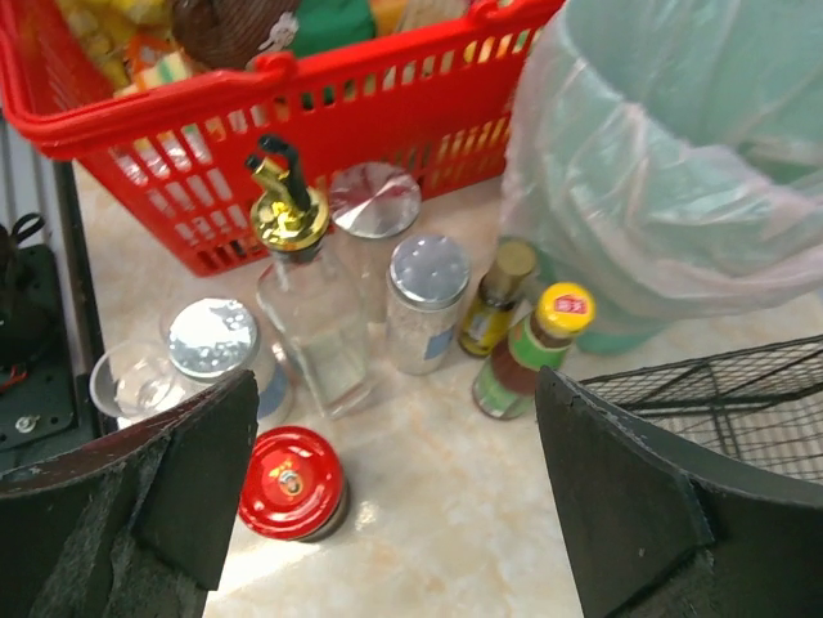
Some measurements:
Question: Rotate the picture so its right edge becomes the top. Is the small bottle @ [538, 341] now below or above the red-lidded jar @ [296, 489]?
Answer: above

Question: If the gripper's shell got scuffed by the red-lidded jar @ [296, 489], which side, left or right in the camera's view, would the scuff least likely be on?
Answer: right

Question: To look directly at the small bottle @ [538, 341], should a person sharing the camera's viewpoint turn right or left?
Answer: right

